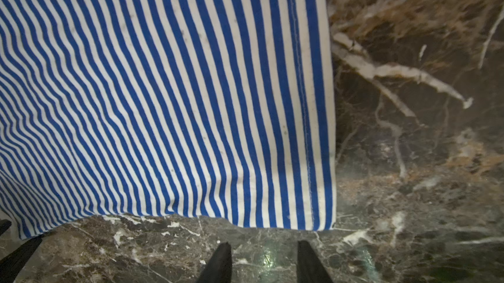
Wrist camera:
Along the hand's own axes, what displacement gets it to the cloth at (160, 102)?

Left by 7.0 cm; up by 5.0 cm; forward by 6.5 cm.

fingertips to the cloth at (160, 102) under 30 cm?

Yes.

